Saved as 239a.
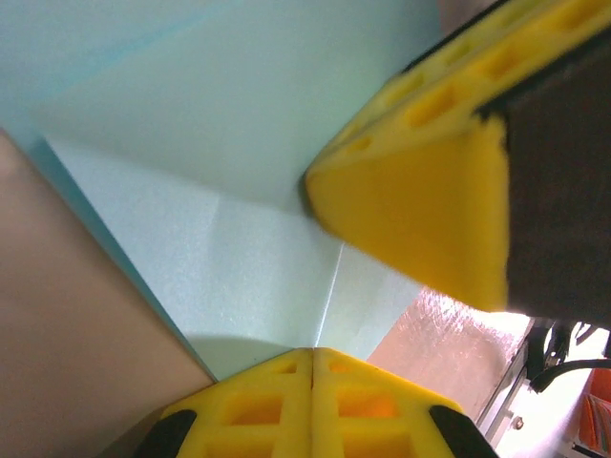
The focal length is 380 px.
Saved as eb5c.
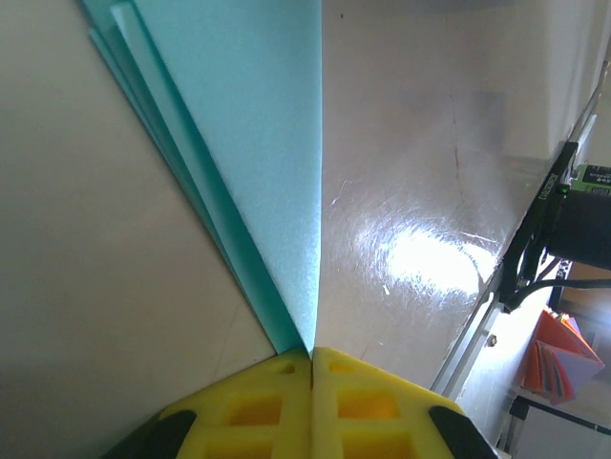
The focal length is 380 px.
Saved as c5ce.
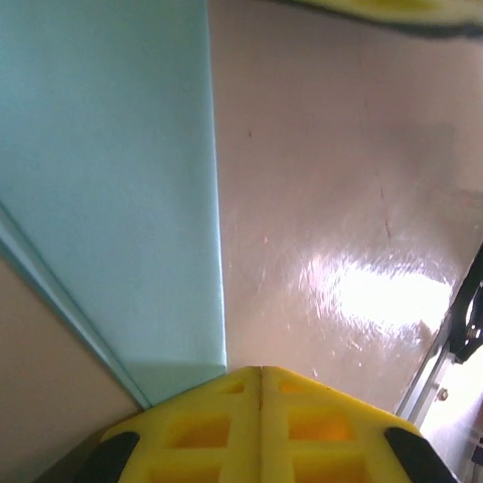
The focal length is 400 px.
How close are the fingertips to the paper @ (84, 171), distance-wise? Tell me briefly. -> Distance is 6.4 cm.
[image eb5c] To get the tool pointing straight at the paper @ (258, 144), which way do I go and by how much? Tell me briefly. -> 1.0 cm to the left and 5.7 cm up should do it.
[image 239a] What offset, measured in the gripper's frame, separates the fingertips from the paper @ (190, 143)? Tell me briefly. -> Shift 2.0 cm to the left, 5.8 cm up and 1.0 cm back.
